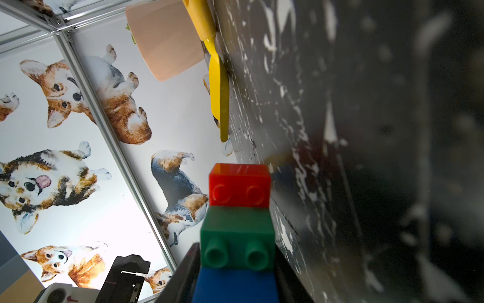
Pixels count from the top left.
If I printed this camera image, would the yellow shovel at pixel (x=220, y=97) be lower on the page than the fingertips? no
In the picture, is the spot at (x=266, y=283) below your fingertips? yes
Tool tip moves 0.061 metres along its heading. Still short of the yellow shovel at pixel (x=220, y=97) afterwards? yes
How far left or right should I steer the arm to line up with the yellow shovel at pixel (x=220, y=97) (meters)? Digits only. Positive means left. 0.017
